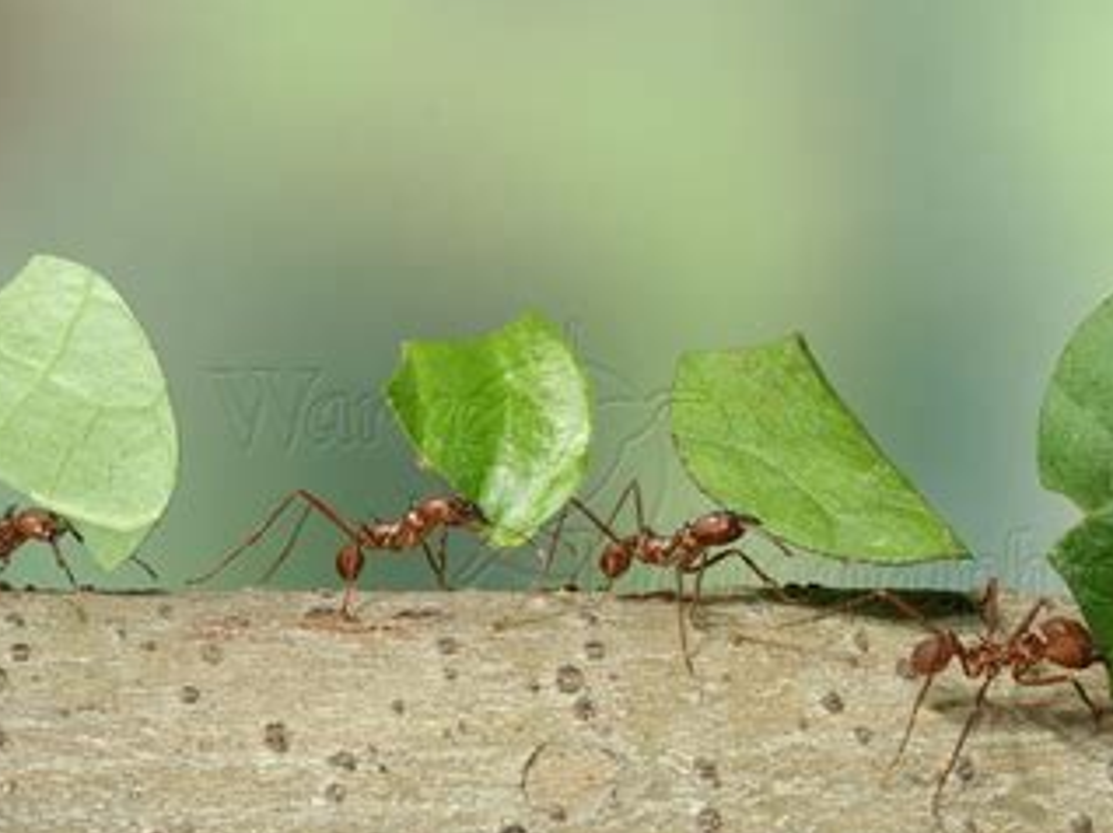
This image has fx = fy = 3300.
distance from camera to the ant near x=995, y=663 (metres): 0.14
